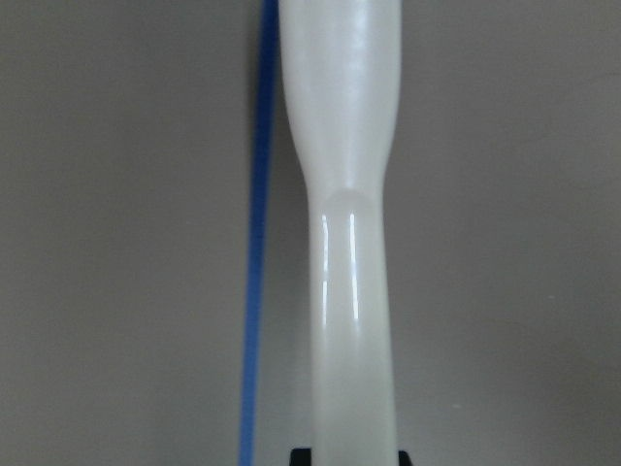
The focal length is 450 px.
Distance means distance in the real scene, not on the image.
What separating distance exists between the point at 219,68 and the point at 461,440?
0.304m

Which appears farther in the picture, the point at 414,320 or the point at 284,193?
the point at 414,320

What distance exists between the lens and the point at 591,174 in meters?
0.284

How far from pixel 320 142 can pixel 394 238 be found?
166mm

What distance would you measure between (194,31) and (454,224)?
0.644 ft

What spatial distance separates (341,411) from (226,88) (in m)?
0.201

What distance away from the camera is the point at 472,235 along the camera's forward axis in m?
0.291

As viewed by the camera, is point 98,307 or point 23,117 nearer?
point 23,117

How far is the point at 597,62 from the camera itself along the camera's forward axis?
10.53 inches

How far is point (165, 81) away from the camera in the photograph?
26.3 centimetres

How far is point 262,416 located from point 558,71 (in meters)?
0.295

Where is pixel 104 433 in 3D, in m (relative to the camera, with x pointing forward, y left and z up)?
(0.317, 0.147, -0.143)

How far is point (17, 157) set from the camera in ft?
0.889

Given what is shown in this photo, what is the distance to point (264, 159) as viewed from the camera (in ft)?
0.903

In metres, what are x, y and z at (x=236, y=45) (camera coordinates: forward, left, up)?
(0.259, 0.044, 0.108)

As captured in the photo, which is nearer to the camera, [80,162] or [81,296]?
[80,162]

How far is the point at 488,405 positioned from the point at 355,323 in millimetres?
242

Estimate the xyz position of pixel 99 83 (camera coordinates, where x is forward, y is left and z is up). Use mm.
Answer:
(262, 124, 87)

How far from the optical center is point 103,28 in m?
0.255

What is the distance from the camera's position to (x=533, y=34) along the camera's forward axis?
0.263 metres

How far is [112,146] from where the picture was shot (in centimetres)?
27.1
